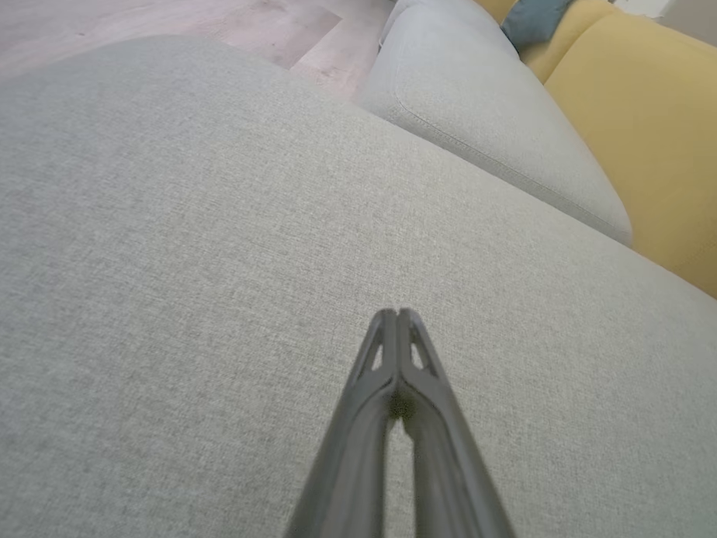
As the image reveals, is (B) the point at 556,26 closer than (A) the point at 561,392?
No

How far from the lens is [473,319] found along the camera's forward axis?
238 millimetres

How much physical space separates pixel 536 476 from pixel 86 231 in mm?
253

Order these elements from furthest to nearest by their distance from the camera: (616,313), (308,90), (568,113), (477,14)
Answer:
(477,14)
(568,113)
(308,90)
(616,313)

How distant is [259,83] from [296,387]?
0.981ft

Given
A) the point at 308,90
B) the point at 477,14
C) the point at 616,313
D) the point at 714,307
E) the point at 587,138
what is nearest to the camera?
the point at 616,313

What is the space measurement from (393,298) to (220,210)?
0.110 metres

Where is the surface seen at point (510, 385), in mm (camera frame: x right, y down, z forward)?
(90, 69, 214)

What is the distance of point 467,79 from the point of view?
29.51 inches

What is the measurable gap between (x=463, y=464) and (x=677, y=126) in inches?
39.57

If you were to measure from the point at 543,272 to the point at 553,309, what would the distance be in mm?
43

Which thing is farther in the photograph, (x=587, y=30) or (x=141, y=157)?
(x=587, y=30)

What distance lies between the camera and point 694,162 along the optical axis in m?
0.665

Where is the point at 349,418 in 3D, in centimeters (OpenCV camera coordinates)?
(-0.2, 2.8, 6.9)

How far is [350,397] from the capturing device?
2.91 inches

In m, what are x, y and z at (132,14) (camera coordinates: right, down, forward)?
(-0.658, -0.743, 1.168)

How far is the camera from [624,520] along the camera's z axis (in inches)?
7.28

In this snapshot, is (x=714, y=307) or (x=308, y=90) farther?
(x=714, y=307)

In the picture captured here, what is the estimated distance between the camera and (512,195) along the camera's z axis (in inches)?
16.36

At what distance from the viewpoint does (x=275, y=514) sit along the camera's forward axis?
5.58 inches

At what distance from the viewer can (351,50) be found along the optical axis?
5.860ft

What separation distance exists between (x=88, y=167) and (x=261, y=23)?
1.627 meters

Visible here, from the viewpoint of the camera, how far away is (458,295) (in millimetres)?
248
